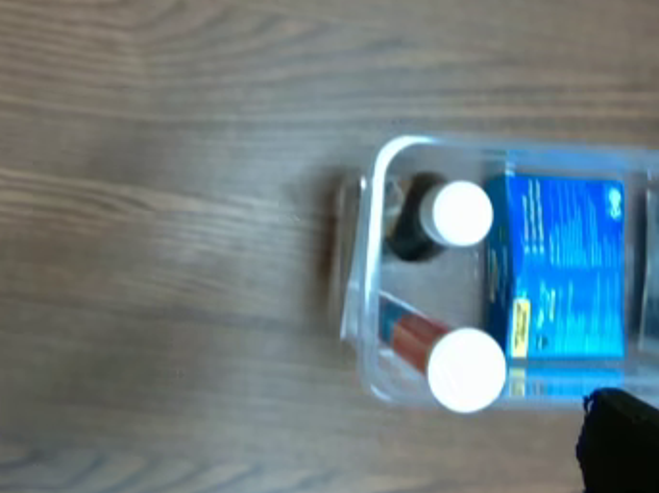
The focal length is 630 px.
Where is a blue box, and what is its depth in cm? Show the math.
Pixel: (554, 292)
Endpoints: (488, 265), (623, 265)
Size in the image = 623 − 488 = 135 px
Physical size ≈ 8.2 cm
Distance from the camera = focal length × physical size / size in the image = 630 × 8.2 / 135 = 38.3 cm
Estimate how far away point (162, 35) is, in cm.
38.5
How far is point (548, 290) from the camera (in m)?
0.374
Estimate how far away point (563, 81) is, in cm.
42.7
